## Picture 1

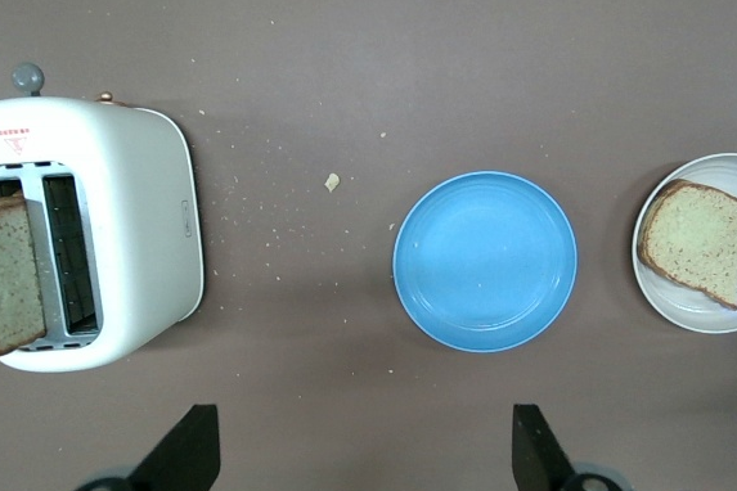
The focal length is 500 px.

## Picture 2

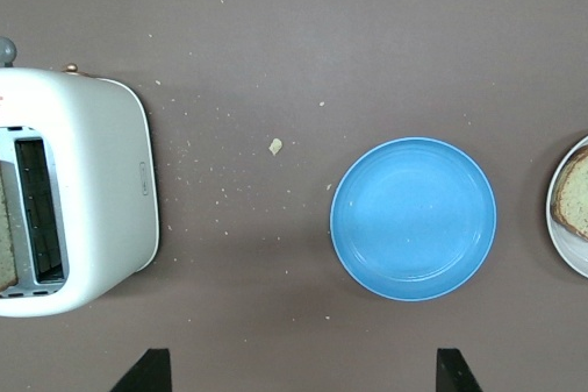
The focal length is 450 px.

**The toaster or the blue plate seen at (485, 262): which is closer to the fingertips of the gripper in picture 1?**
the toaster

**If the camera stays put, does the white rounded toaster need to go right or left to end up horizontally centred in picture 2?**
right

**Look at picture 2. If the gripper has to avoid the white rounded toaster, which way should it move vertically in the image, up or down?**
down

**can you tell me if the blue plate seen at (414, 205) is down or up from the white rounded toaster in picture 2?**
down

